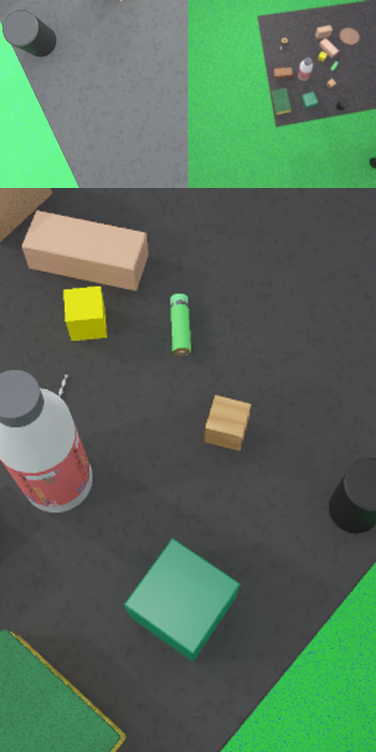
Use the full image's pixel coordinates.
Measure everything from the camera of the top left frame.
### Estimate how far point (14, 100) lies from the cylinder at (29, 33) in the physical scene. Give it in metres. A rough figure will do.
0.95m

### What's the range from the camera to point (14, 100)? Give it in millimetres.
1201mm

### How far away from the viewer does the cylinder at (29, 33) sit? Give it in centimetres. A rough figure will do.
29cm

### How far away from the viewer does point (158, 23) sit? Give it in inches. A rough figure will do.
13in

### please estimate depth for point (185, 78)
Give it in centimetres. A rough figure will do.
31cm

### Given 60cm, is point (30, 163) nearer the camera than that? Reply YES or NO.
NO

